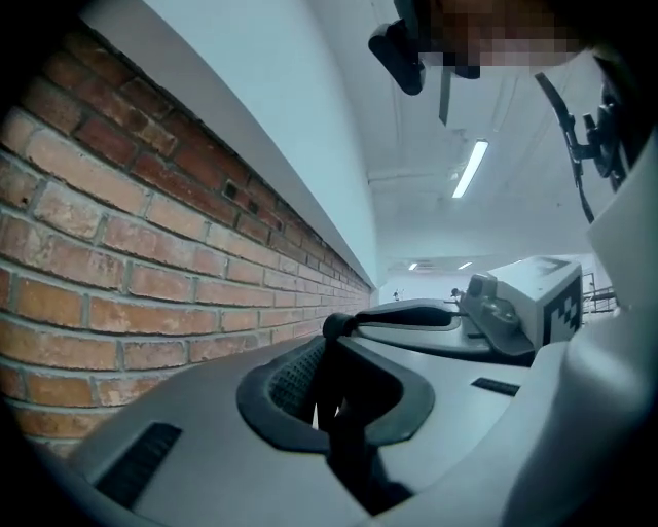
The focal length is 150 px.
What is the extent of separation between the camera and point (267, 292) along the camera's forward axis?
41.1 cm

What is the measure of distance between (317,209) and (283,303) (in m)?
0.310

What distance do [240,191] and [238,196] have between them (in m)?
0.014

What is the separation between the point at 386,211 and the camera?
2.866m

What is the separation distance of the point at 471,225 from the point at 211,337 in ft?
11.912

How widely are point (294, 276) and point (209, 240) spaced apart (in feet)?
1.037

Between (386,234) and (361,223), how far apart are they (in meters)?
2.068

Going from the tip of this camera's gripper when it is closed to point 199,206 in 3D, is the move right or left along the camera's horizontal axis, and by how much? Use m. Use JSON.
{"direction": "left", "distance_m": 0.253}

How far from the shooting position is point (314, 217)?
0.502 metres

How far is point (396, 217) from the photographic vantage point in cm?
297.6

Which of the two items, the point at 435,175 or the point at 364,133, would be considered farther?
the point at 435,175

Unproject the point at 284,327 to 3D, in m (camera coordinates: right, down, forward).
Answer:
(-0.150, 0.211, 0.470)

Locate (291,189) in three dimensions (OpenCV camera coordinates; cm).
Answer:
(-9.9, -18.6, 36.7)

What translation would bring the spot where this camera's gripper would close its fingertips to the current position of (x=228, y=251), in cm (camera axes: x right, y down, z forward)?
(-22.6, -7.8, 18.8)

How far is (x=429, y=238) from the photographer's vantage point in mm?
2646

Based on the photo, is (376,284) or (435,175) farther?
(376,284)

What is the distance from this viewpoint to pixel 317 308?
2.308 feet

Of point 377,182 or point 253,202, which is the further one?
point 377,182

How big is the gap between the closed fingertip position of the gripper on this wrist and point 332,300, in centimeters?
81.0

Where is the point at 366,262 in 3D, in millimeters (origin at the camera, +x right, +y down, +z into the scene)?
(324, 0, 1373)

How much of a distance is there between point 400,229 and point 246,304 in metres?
3.125

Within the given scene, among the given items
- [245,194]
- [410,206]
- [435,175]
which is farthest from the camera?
[410,206]

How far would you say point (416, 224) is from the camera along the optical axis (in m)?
2.778

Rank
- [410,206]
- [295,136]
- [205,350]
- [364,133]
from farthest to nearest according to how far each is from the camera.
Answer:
[410,206]
[364,133]
[295,136]
[205,350]

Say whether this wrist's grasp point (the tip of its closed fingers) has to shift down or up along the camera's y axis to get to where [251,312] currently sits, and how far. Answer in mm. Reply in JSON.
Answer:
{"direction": "down", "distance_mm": 69}

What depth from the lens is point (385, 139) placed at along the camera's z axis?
1.496 meters

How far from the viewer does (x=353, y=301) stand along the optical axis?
4.709 ft
